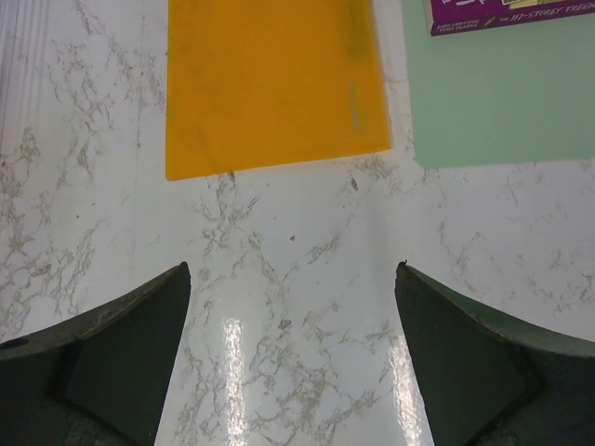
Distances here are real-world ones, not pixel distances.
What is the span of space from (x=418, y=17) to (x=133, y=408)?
430 mm

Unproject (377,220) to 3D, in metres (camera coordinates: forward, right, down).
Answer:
(0.347, 0.078, -0.003)

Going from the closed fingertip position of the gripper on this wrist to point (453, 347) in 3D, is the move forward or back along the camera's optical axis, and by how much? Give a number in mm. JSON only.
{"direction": "back", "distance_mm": 54}

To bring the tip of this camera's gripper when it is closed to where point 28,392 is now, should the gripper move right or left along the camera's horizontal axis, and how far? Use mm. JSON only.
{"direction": "left", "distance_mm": 43}

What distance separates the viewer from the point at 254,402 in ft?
1.09

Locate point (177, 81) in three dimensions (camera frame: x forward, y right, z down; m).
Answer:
(0.421, -0.138, -0.166)

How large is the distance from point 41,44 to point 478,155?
55.3 centimetres

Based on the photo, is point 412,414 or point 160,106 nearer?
point 412,414

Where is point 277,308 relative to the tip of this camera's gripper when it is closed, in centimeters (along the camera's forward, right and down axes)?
(19.7, -1.5, 6.0)

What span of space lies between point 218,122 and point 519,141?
303 millimetres

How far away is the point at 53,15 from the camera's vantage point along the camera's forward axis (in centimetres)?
48.1

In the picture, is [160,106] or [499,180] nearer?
[499,180]

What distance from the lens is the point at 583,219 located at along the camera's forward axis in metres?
0.32

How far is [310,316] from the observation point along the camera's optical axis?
0.34 metres

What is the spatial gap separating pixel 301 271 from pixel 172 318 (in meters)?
0.23

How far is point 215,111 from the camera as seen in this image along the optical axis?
40.3 centimetres

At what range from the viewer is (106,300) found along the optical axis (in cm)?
38.0

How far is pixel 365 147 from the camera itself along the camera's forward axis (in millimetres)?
358

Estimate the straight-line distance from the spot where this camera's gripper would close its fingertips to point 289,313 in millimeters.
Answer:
204

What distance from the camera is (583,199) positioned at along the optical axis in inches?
12.57

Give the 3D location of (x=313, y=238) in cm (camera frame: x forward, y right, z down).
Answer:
(35.5, 1.8, 1.4)

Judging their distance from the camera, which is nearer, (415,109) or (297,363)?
(297,363)

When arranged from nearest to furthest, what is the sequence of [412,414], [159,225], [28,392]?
[28,392] → [412,414] → [159,225]

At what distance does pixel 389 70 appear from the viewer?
37.8cm

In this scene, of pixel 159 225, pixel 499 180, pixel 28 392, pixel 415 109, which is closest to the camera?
pixel 28 392

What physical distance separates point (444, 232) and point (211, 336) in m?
0.24
